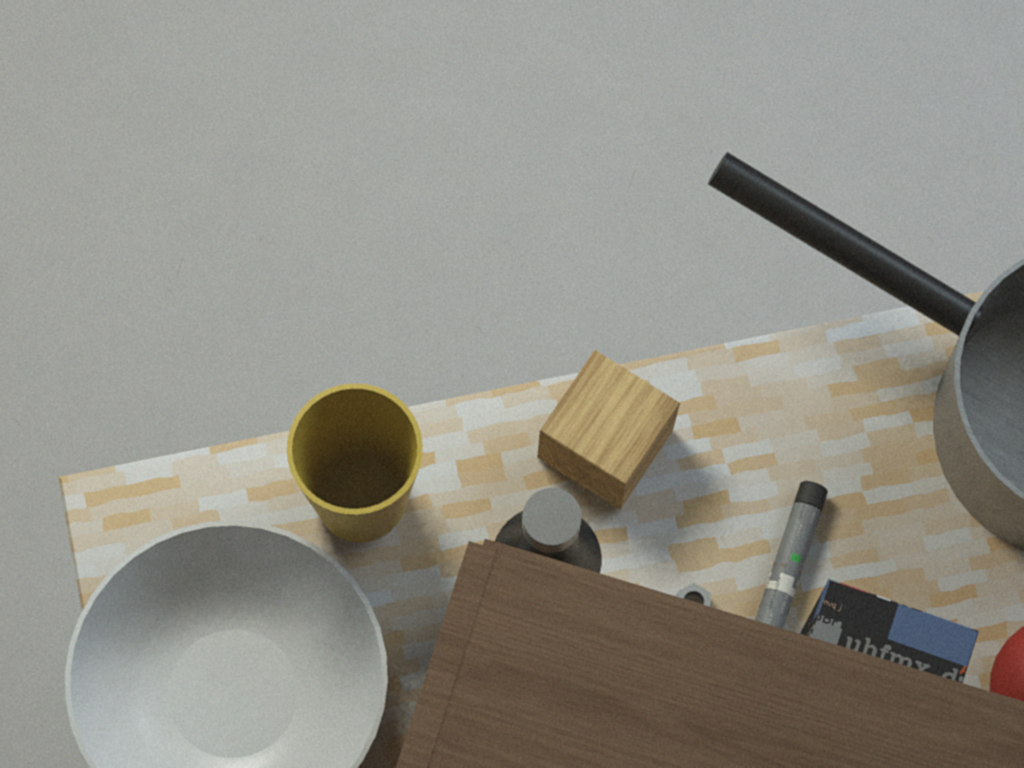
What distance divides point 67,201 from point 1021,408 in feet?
3.191

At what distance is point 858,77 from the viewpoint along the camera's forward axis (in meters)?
2.465

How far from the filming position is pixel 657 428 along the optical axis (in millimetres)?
1675

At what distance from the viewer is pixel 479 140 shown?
2442mm

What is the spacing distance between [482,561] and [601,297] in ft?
3.367

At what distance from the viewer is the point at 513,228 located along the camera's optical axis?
2419 millimetres

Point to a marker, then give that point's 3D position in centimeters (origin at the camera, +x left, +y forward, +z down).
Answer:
(792, 554), at (-16.4, 169.7, 10.0)

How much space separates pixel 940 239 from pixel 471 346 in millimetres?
403

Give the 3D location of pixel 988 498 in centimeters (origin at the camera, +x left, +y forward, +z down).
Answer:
(-27.5, 167.4, 6.6)

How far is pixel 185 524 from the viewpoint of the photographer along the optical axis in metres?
1.714

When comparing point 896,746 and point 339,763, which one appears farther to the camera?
point 339,763

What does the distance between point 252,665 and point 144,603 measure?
0.072 m

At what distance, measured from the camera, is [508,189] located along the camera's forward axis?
2429mm

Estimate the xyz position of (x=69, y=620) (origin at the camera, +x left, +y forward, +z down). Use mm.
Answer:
(353, 2315, 189)

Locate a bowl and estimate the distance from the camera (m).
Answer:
(226, 656), 1.687 m

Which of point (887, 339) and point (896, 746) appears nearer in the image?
point (896, 746)

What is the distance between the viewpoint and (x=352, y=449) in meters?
1.708

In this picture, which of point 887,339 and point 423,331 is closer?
point 887,339

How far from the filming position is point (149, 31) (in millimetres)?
2466
